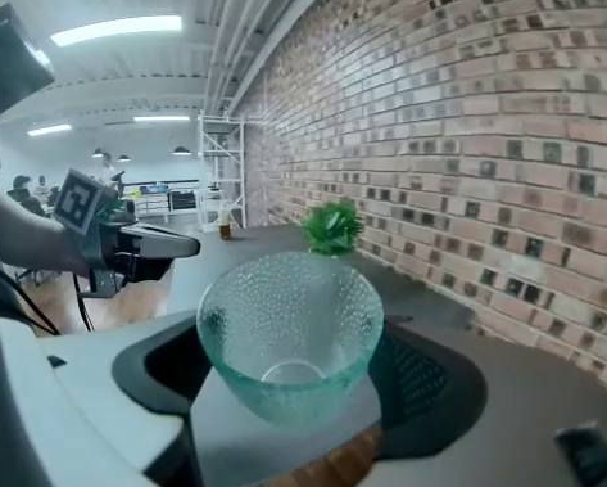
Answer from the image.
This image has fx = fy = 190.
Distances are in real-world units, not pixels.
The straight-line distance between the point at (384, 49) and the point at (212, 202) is 121 inches.
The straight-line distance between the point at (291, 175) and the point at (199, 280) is 40 inches.
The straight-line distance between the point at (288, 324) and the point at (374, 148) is 32 inches.
